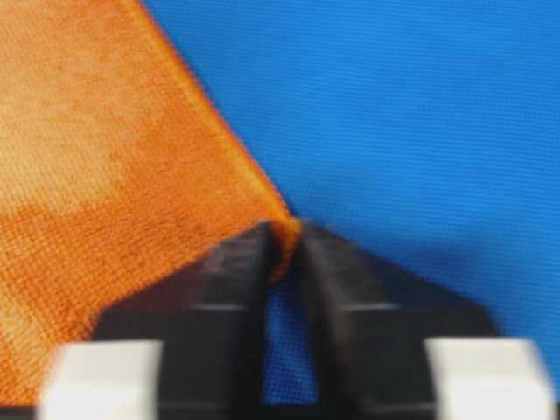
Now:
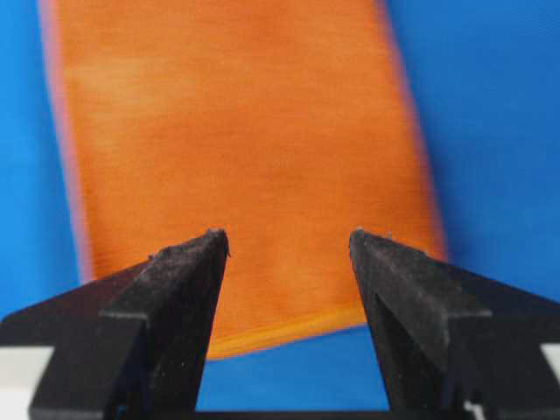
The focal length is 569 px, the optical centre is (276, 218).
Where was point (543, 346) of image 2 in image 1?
on the gripper
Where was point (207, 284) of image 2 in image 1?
on the gripper
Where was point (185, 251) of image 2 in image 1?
on the gripper
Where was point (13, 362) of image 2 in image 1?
on the gripper
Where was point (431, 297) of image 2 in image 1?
on the gripper
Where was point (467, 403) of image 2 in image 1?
on the gripper
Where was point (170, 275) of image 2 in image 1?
on the gripper
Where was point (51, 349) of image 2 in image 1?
on the gripper
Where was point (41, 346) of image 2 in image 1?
on the gripper
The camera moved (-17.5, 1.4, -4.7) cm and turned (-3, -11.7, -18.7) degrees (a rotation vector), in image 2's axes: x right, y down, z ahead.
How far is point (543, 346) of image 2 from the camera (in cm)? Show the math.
Same point in image 1: it moves with the camera, so can't triangulate
Depth by eye ≈ 7.8 cm
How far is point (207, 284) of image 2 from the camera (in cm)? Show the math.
Same point in image 1: it moves with the camera, so can't triangulate
Depth by eye ≈ 12.5 cm
